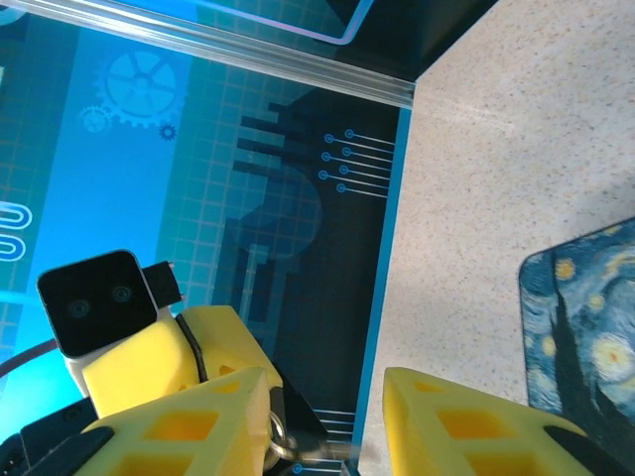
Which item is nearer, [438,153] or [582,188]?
[582,188]

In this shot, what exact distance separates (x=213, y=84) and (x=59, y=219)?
36.0 centimetres

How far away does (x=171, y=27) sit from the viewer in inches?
26.78

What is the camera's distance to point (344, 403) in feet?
2.448

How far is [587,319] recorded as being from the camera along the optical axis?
209 mm

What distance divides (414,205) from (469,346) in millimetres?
270

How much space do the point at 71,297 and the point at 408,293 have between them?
1.627 feet

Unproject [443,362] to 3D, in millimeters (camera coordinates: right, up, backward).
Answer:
(151, -146, -470)

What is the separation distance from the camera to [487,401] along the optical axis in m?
0.072

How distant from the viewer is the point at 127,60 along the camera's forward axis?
687 mm

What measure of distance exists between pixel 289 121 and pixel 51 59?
0.421m

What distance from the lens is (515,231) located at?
0.387 m

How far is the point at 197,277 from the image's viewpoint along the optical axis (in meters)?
0.700

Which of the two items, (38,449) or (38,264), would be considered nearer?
(38,449)

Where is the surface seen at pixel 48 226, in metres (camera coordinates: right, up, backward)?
(-0.457, 0.026, -0.649)

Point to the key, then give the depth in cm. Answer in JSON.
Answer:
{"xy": [279, 436], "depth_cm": 13.7}

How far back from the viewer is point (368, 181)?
776 mm

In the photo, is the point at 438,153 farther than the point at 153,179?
No
